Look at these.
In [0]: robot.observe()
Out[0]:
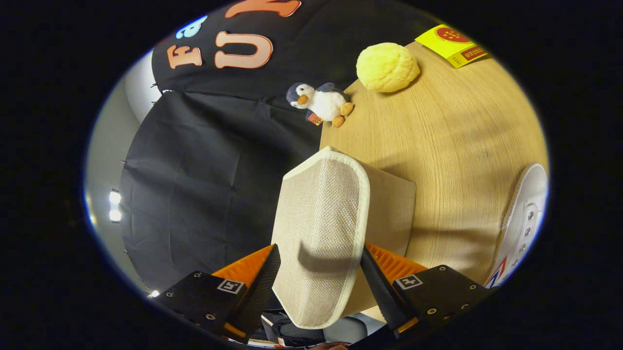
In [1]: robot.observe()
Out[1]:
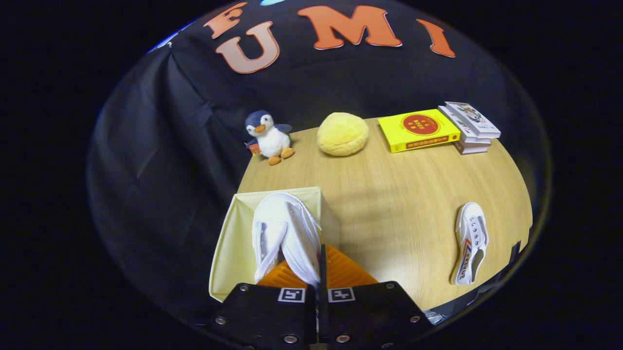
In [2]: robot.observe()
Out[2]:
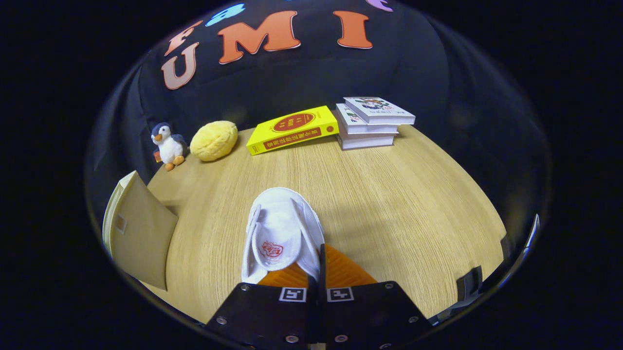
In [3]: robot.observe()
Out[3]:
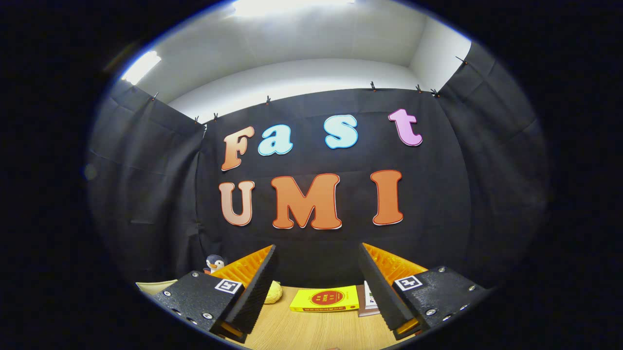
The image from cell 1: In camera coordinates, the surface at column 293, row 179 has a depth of 0.496 m.
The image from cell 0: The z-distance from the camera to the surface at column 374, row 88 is 0.283 m.
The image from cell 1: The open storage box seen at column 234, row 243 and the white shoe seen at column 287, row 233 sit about 0.211 m from each other.
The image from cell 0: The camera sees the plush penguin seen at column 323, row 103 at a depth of 0.438 m.
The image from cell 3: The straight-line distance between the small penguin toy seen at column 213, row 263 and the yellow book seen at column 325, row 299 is 0.511 m.
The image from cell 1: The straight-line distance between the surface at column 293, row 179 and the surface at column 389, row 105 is 0.533 m.
